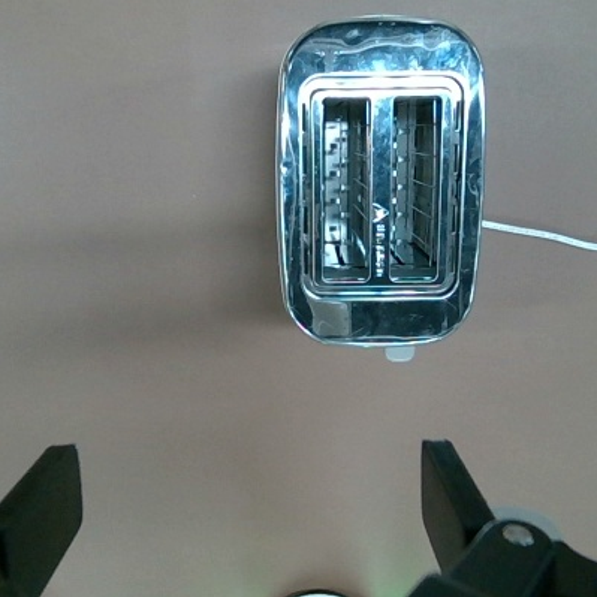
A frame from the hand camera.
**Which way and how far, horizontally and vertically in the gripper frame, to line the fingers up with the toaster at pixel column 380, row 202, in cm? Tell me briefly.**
You'd move 8.2 centimetres to the right and 5.7 centimetres up.

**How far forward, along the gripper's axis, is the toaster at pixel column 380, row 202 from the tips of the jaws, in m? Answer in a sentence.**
The approach-axis offset between the TCP and the toaster at pixel column 380, row 202 is 0.281 metres.

